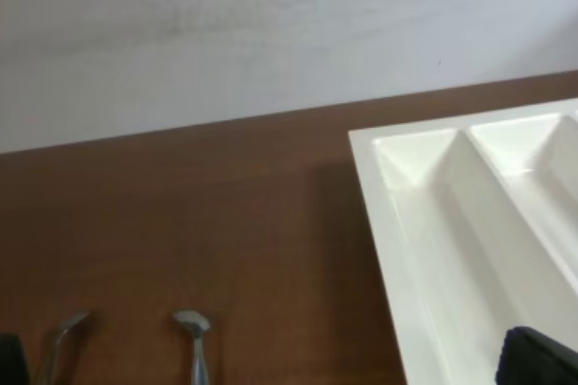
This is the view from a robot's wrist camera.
### How far forward of the tool tip is the thin metal utensil at [191, 319], along the tool axis (millimeters)? A rough figure will do. Format: JSON
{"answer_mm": 188}

### Is the thin metal utensil at [191, 319] left or right of the robot hand? Format: JSON
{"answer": "left"}

